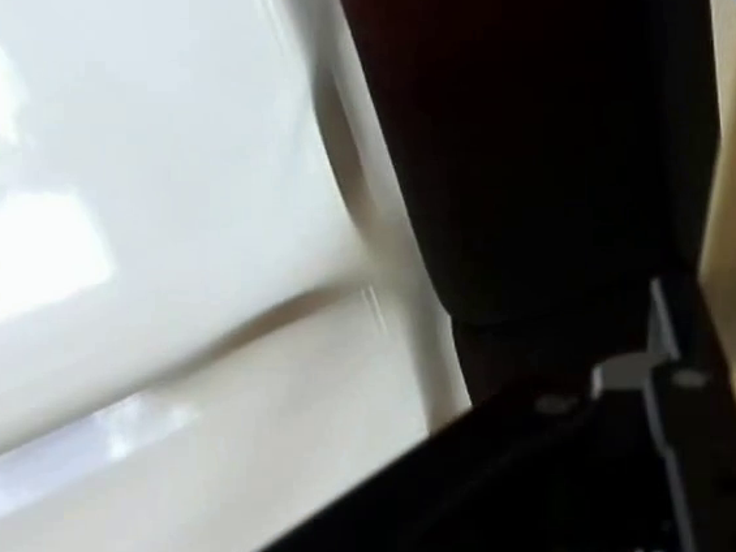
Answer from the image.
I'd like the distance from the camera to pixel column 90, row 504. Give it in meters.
about 1.6 m
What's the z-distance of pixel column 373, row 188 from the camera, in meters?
about 1.3 m
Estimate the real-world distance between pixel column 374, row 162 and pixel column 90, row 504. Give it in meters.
about 0.7 m
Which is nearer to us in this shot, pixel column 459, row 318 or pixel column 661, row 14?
pixel column 661, row 14
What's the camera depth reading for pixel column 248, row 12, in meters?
about 1.2 m
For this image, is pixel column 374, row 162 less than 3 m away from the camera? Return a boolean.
true
